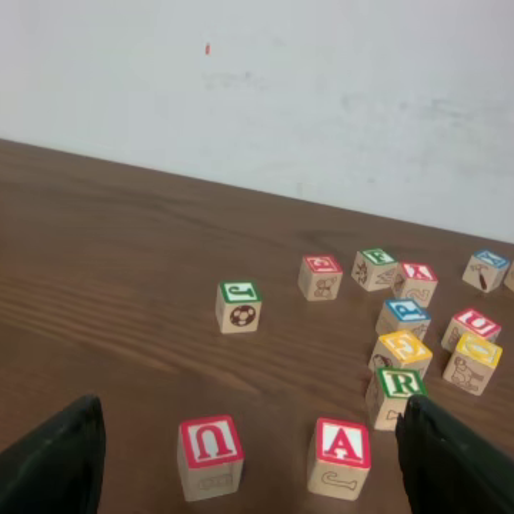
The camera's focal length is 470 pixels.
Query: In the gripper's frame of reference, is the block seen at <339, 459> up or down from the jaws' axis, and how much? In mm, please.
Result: The up/down move of the end effector in its own frame that lines it up with the block seen at <339, 459> is 138mm down.
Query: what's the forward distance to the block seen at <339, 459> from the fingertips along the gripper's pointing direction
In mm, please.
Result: 108mm from the fingertips.
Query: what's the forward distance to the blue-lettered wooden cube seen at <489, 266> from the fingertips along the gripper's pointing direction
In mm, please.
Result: 348mm from the fingertips.
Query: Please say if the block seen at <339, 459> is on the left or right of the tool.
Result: Right, I think.
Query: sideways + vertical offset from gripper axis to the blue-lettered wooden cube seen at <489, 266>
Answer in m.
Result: It's 0.244m right and 0.143m down in the gripper's frame.
